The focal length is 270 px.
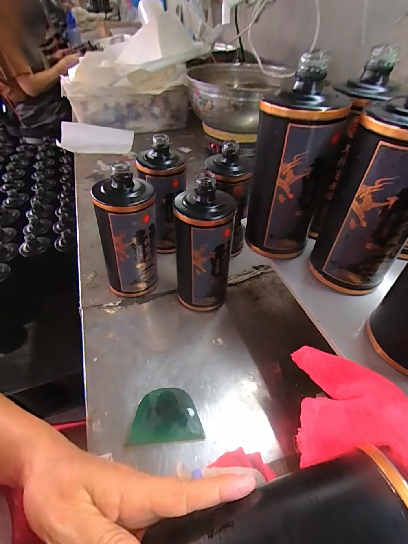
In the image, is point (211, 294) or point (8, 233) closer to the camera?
point (211, 294)

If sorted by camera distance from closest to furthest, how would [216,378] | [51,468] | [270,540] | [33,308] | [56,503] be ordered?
1. [270,540]
2. [56,503]
3. [51,468]
4. [216,378]
5. [33,308]

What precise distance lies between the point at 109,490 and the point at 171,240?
393 millimetres

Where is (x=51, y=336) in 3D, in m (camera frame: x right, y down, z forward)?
(-0.433, 0.184, 0.779)

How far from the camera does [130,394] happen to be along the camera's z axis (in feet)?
1.08

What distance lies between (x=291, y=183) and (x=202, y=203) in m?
0.11

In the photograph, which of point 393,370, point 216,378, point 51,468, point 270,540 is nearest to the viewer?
point 270,540

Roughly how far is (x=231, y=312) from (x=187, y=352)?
0.324ft

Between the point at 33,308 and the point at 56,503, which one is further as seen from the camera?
the point at 33,308

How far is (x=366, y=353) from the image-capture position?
0.25 meters

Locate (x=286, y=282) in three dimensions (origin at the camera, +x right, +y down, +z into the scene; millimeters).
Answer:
(95, 12, 316)

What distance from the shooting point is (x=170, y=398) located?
12.58 inches

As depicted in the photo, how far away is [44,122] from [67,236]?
3.906 feet

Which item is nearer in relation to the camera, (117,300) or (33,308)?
(117,300)

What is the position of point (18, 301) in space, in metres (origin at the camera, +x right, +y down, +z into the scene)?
(-0.508, 0.080, 0.752)

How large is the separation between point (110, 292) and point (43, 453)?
10.56 inches

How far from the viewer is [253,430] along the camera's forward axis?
303 mm

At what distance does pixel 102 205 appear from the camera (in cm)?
33.4

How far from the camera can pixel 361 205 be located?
23.8cm

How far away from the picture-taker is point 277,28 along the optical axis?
81.4 centimetres

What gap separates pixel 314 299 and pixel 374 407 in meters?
0.12

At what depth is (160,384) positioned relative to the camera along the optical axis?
0.34 m

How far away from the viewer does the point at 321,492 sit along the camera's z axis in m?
0.16
